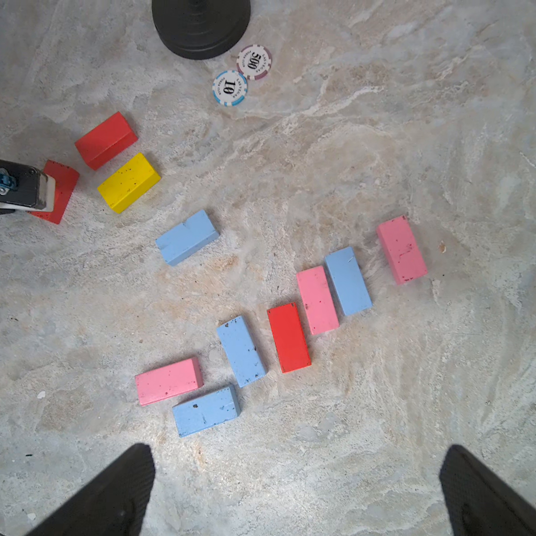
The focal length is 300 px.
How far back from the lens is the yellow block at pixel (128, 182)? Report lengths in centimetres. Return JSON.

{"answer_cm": 33}

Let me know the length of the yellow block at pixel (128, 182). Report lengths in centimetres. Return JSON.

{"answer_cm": 6}

